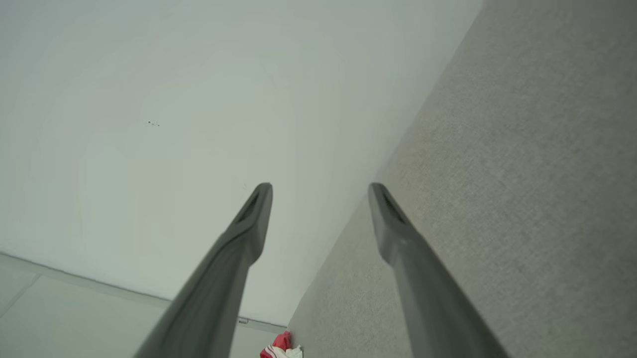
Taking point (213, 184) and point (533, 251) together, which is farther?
point (213, 184)

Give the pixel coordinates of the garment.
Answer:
[280,348]

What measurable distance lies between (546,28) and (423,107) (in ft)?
0.58

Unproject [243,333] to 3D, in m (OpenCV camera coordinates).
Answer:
(-0.297, 0.636, 0.968)

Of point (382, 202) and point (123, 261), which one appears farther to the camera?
point (123, 261)

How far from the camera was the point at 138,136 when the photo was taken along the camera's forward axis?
0.63 meters

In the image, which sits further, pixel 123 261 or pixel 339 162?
pixel 123 261

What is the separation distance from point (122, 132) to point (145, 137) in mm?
61

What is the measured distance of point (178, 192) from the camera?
712mm

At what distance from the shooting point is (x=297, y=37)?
0.50 m

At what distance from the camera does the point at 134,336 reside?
0.85 m

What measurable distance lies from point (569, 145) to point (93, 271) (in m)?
1.36

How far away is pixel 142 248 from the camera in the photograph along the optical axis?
84.1 centimetres

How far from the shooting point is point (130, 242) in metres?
0.83

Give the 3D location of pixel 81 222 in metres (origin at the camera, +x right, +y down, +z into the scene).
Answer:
(-0.806, 0.155, 0.798)

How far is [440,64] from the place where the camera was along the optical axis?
19.89 inches

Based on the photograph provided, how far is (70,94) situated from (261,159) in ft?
1.66

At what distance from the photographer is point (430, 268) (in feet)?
0.22
